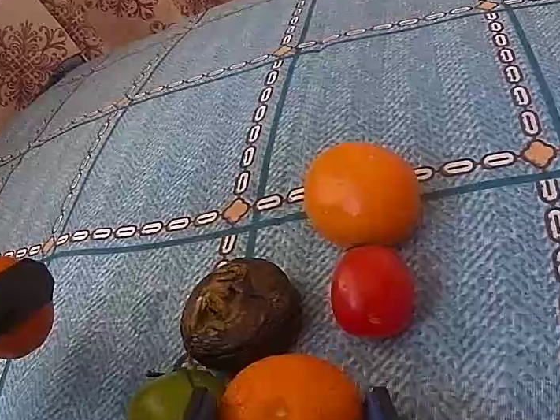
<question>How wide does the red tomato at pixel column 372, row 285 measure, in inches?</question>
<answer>0.9 in.</answer>
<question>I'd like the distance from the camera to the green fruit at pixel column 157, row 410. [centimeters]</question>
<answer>13.2 cm.</answer>
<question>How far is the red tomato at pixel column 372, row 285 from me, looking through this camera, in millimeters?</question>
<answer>134 mm.</answer>
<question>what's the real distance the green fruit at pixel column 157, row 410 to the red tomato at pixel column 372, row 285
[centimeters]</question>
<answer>7.0 cm.</answer>
